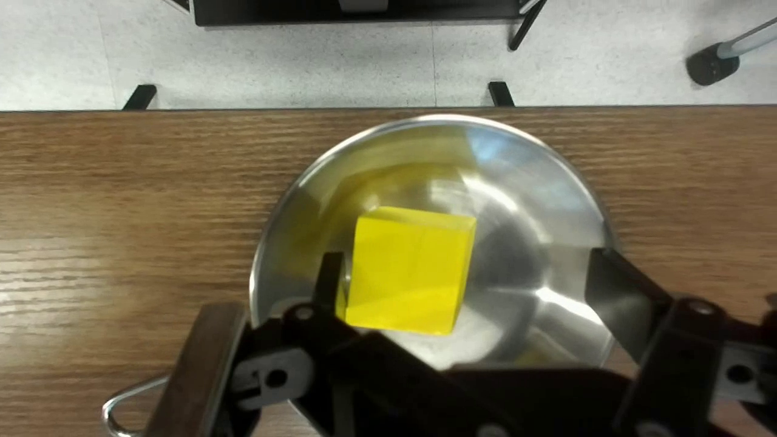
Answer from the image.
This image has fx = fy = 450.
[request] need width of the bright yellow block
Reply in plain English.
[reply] The bright yellow block has a width of 4.1 cm.
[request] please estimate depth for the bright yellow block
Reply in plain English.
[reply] Along the camera's viewing axis, the bright yellow block is 15.4 cm out.
